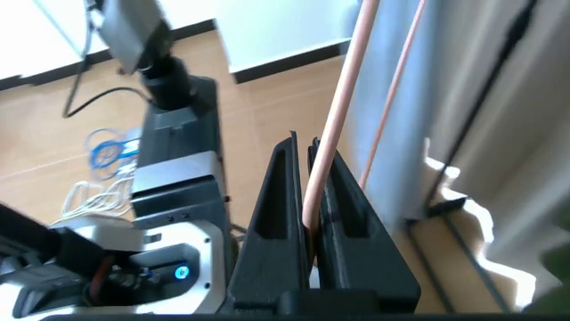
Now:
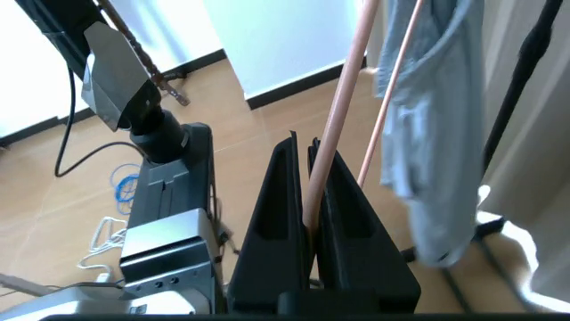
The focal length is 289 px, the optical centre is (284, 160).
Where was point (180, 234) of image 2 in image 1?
[192, 173]
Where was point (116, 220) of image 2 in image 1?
[91, 185]
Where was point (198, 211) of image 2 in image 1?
[209, 153]
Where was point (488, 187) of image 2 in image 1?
[458, 170]
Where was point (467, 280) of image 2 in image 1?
[432, 250]
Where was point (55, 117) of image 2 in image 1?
[17, 76]
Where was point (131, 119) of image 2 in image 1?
[153, 56]
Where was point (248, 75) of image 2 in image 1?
[238, 47]
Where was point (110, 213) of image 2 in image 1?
[84, 179]
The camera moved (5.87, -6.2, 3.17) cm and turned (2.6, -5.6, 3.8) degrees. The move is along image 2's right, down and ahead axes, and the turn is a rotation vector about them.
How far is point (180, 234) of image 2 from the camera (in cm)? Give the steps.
Match in image 1: (192, 173)
Lens distortion: small
Corrected for the turn = (192, 173) rotated by (-2.6, 5.6, -3.8) degrees = (223, 191)
Disparity in x = 223 − 180 = 43 px
Pixels from centre = 223 − 284 = -61 px
Depth = (focal length × move right − pixels from centre × move ahead) / disparity = (289 × 5.87 − (-61) × 3.17) / 43 = (1696.43 − (-193.37)) / 43 = 1889.8 / 43 = 43.9 cm
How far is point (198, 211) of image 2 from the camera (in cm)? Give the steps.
Match in image 1: (209, 153)
Lens distortion: small
Corrected for the turn = (209, 153) rotated by (-2.6, 5.6, -3.8) degrees = (239, 170)
Disparity in x = 239 − 198 = 41 px
Pixels from centre = 239 − 284 = -45 px
Depth = (focal length × move right − pixels from centre × move ahead) / disparity = (289 × 5.87 − (-45) × 3.17) / 41 = (1696.43 − (-142.65)) / 41 = 1839.08 / 41 = 44.9 cm
